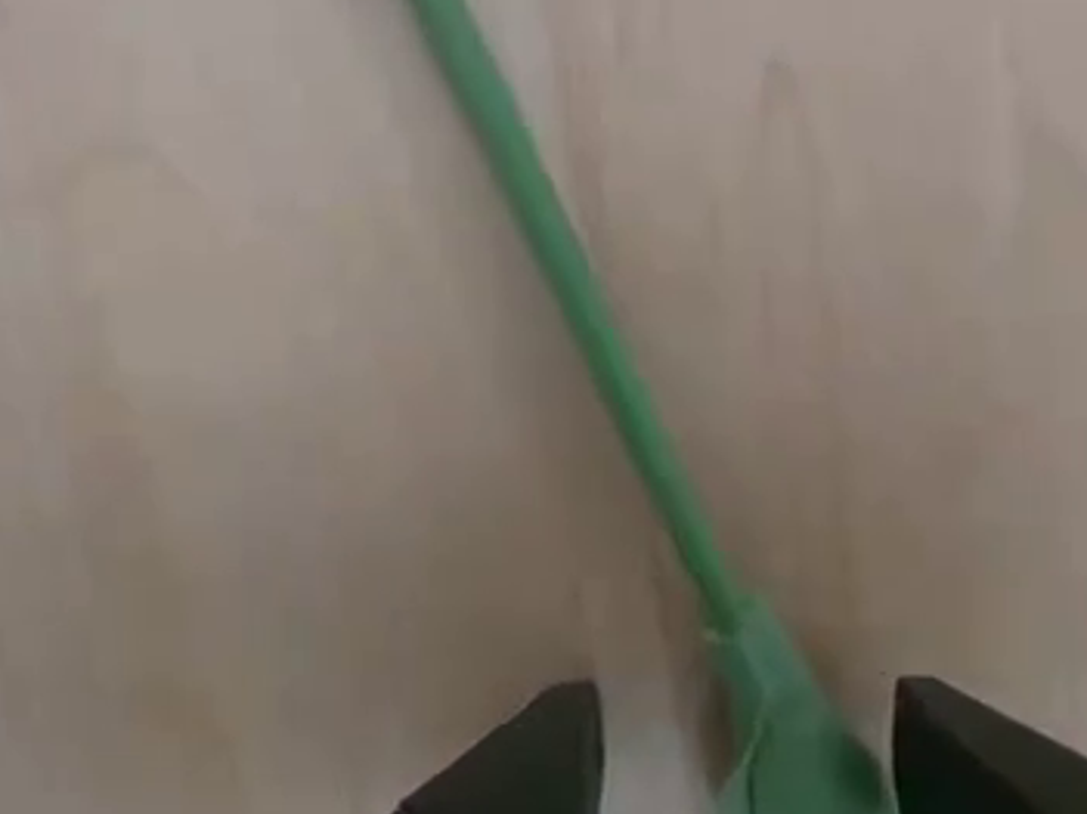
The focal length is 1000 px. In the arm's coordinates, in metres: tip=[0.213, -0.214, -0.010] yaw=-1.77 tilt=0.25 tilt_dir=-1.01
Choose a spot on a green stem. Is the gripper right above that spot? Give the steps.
Green stem: pixel (577, 292)
Where the gripper would land: (740, 712)
Error right in the picture ≈ -0.018 m
Error up in the picture ≈ 0.044 m
Picture right, in the arm's axes = (cos(yaw), sin(yaw)) = (cos(-1.77), sin(-1.77)) = (-0.198, -0.980)
Picture up, in the arm's axes = (-sin(yaw), cos(yaw)) = (0.980, -0.198)
Move = error right × picture right + error up × picture up = -0.018 × (-0.198, -0.980) + 0.044 × (0.980, -0.198) = (0.047, 0.009) m
Target = tip + move = (0.213, -0.214) + (0.047, 0.009) = (0.260, -0.205) m
Length of the move = √(0.047² + 0.009²) = 0.048 m
Lined up (within 0.02 m)? 0.048 ≥ 0.02, so no
